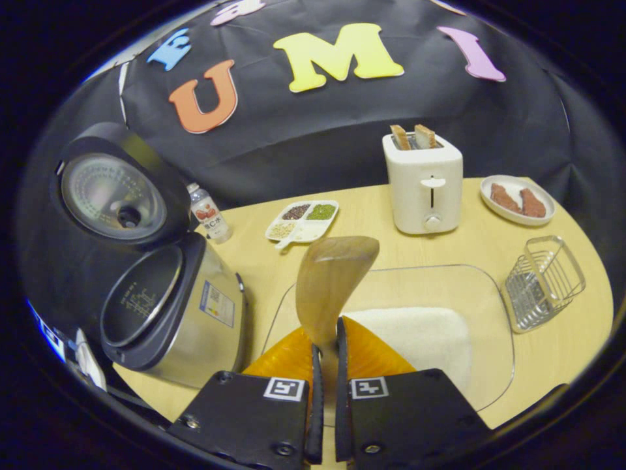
Query: What depth would a depth sensor at the camera report for the point at (415,342)?
Result: 20.8 cm.
Query: What is the distance between the camera and the point at (184,352)?
Result: 15.0 cm.
Query: how far away is the point at (164,245) from the camera in this shot
Result: 25.8 cm.
Query: Which of these is closer to the viewer: the point at (211,192) or the point at (327,290)?
Result: The point at (327,290).
Query: How far into the scene is the point at (237,296), counting from the camera?
Result: 28.2 cm.
